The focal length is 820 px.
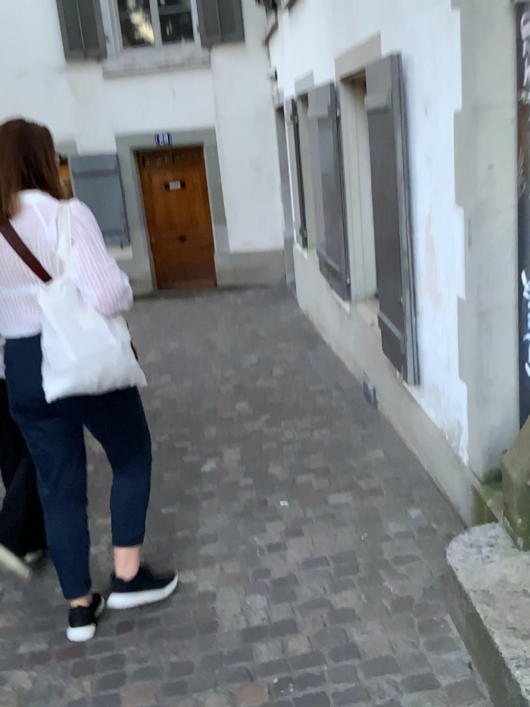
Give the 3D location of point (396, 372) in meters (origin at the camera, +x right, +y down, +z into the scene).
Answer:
(0.63, 0.09, 3.89)

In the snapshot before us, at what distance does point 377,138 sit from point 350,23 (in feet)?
2.65

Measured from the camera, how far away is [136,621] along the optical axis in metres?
2.81

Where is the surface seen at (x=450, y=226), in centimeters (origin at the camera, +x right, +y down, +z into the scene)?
(67, -46, 297)

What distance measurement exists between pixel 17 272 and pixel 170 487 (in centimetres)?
189

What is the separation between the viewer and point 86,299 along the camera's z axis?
7.90 ft

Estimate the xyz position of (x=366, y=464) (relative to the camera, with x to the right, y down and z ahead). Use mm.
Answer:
(497, 546, 4010)

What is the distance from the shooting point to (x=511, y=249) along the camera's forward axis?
2.69 meters

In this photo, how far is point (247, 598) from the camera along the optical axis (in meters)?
2.87

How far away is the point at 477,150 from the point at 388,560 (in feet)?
4.87

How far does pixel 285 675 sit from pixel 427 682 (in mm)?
412

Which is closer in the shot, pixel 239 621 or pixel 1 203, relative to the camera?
pixel 1 203

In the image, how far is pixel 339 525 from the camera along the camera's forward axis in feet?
11.0

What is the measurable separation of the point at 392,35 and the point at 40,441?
221cm

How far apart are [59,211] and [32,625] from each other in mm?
1467

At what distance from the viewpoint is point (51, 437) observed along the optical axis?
2.63 meters

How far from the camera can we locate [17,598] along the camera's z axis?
3119 mm

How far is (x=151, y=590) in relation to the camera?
2927 millimetres

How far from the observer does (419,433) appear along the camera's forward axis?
3.77m
